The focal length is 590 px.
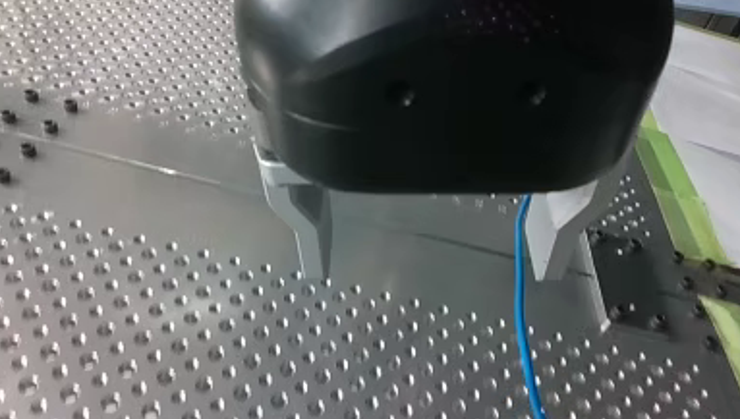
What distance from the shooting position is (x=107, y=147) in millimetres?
436

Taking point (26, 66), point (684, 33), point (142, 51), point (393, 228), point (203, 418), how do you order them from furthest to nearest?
point (684, 33)
point (142, 51)
point (26, 66)
point (393, 228)
point (203, 418)

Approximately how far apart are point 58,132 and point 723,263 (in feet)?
1.768

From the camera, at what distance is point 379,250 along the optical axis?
0.417m

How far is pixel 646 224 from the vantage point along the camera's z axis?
0.512 meters

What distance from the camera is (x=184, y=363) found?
0.318 m

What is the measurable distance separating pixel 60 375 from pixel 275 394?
0.351 feet

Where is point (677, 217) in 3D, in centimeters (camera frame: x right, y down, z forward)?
(28.2, 0.7, 53.2)

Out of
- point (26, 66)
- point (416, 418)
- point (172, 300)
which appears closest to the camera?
point (416, 418)

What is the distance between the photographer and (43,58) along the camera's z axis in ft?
1.652

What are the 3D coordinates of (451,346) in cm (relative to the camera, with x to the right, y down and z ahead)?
(5.1, 8.6, 36.4)

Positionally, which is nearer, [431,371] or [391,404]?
[391,404]

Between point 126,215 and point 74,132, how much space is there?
0.097 m

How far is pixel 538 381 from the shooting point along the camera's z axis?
359mm

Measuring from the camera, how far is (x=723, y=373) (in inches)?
15.60

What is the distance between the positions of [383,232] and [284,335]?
12.0 cm

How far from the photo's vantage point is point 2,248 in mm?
353

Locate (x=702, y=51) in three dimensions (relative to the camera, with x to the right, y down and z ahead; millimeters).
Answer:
(521, -248, 920)

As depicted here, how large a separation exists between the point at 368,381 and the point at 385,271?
0.296 ft

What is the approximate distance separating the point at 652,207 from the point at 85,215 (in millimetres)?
467

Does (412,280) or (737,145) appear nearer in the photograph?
(412,280)

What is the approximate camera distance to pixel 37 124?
17.26 inches

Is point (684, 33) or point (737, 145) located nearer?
point (737, 145)
